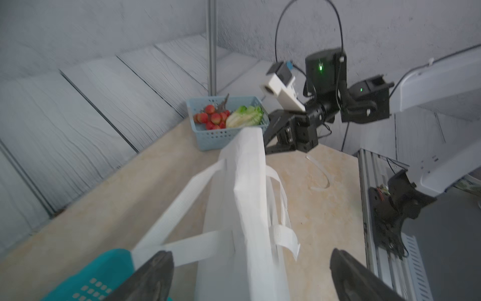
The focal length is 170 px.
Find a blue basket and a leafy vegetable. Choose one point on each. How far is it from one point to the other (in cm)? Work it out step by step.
Blue basket: pixel (213, 139), depth ≈ 55.6 cm
Leafy vegetable: pixel (246, 116), depth ≈ 62.2 cm
Gap in the image plane ≈ 14.1 cm
Depth gap = 62.2 − 55.6 = 6.6 cm
Total distance = √(gap in the image plane² + depth gap²) = √(14.1² + 6.6²) = 15.6 cm
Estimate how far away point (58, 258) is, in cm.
31.9
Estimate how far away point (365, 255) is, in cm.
41.8
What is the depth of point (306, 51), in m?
0.61
